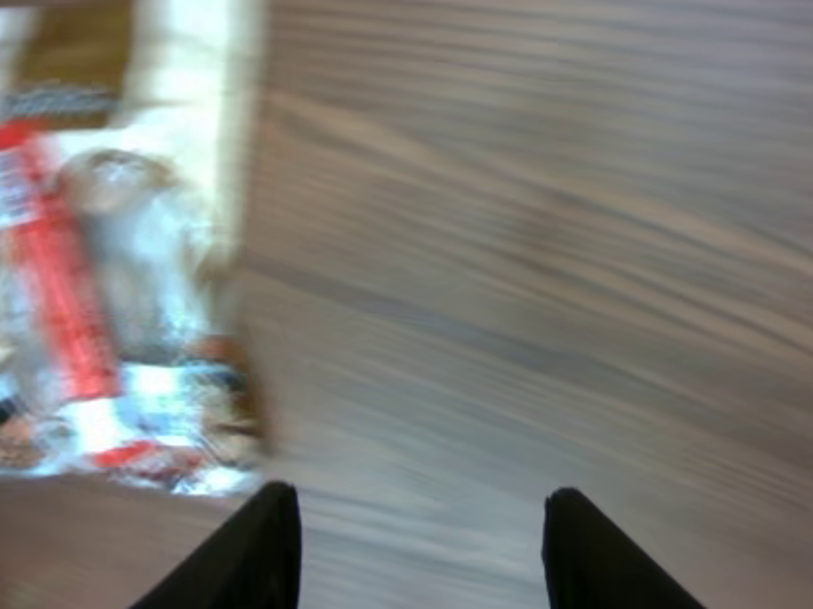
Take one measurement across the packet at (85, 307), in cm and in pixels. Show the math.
Physical size ≈ 21.6 cm
Opposite edges: (85, 471), (87, 4)
Size in the image = sqrt((87 - 85)^2 + (471 - 4)^2) = 467 px
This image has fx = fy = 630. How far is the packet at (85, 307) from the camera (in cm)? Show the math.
Depth = focal length * physical size / size in the image = 630 * 21.6 / 467 = 29.1 cm
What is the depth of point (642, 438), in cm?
27.0
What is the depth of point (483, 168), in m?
0.260
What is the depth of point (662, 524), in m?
0.275
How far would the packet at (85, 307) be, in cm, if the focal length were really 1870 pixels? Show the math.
Depth = focal length * physical size / size in the image = 1870 * 21.6 / 467 = 86.5 cm
